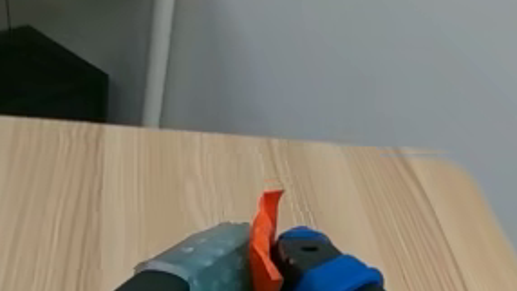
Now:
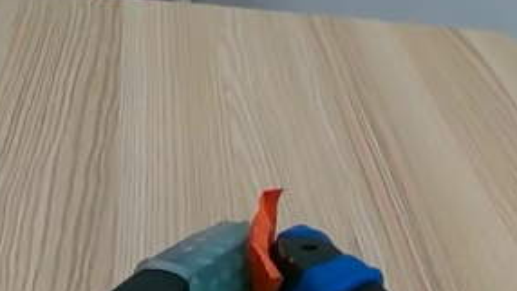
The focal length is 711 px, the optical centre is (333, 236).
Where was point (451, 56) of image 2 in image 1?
[391, 178]
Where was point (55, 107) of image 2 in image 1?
[44, 246]
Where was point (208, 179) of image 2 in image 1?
out of view
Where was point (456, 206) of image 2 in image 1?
out of view
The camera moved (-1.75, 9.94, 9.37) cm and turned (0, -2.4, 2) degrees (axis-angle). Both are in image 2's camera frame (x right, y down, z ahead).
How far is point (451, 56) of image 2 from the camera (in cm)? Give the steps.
Match in image 1: (391, 178)
Lens distortion: small
With the camera's turn undone = (391, 178) rotated by (0, 2.4, -2) degrees = (419, 175)
Disparity in y = 175 - 56 = 119 px
Pixels from centre = 175 - 236 = -61 px
Depth = (focal length × move down - pixels from centre × move ahead) / disparity = (711 × 9.94 - (-61) × 9.37) / 119 = (7067.34 - (-571.57)) / 119 = 7638.91 / 119 = 64.2 cm
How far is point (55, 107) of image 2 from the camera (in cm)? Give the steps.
Match in image 1: (44, 246)
Lens distortion: small
With the camera's turn undone = (44, 246) rotated by (0, 2.4, -2) degrees = (79, 255)
Disparity in y = 255 - 107 = 148 px
Pixels from centre = 255 - 236 = 19 px
Depth = (focal length × move down - pixels from centre × move ahead) / disparity = (711 × 9.94 - 19 × 9.37) / 148 = (7067.34 - 178.03) / 148 = 6889.31 / 148 = 46.5 cm
